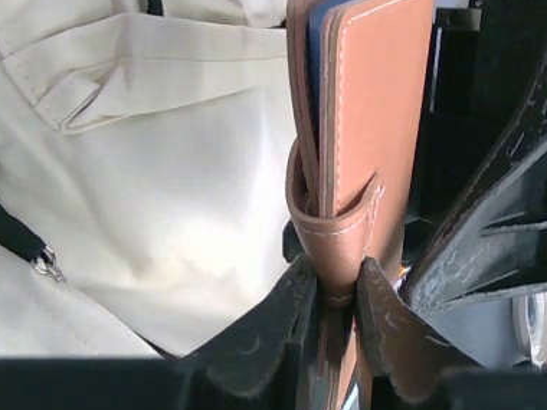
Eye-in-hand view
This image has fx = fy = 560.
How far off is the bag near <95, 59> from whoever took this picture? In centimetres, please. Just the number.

24.9

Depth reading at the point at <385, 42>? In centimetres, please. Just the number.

11.5

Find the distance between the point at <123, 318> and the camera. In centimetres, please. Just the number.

28.2

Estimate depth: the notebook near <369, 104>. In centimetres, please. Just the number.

11.8

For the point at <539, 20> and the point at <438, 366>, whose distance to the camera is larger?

point at <539, 20>

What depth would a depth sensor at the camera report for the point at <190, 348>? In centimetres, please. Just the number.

30.1

